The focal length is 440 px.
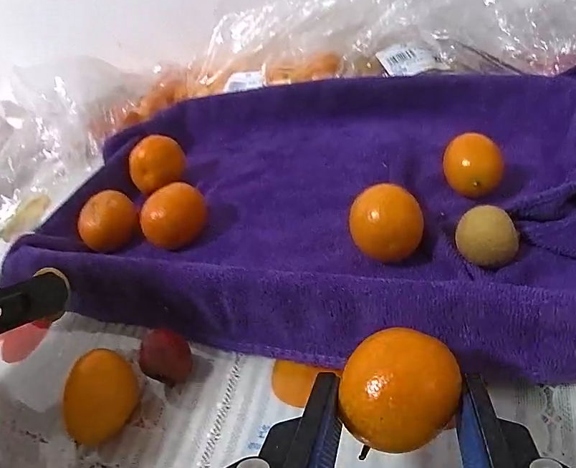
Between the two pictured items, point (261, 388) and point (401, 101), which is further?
point (401, 101)

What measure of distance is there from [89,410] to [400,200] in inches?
6.16

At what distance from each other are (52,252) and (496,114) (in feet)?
0.95

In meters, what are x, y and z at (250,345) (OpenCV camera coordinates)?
(-0.016, 0.045, 0.176)

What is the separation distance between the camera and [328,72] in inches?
14.87

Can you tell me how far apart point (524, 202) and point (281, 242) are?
0.12 metres

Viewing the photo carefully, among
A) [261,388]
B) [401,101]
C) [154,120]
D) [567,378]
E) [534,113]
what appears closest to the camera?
[567,378]

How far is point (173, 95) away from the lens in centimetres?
48.2

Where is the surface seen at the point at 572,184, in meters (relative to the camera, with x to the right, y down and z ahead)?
(0.117, -0.024, 0.157)

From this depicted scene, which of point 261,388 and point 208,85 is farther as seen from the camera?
point 208,85

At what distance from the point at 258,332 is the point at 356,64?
267mm

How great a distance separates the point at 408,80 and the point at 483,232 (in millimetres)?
169

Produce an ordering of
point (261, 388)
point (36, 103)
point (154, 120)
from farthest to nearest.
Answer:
point (36, 103), point (154, 120), point (261, 388)

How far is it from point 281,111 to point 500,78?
168 mm

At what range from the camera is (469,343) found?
0.13m

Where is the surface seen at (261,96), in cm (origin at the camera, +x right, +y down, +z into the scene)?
(-2.5, -11.1, 35.0)

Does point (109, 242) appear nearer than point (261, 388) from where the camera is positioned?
No

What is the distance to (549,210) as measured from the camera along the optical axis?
163 mm

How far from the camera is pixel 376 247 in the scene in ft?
0.60

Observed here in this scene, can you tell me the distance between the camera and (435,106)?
28.5 cm

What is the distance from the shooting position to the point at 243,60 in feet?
1.41

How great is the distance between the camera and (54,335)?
0.24 metres

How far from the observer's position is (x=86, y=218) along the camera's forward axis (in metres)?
0.27
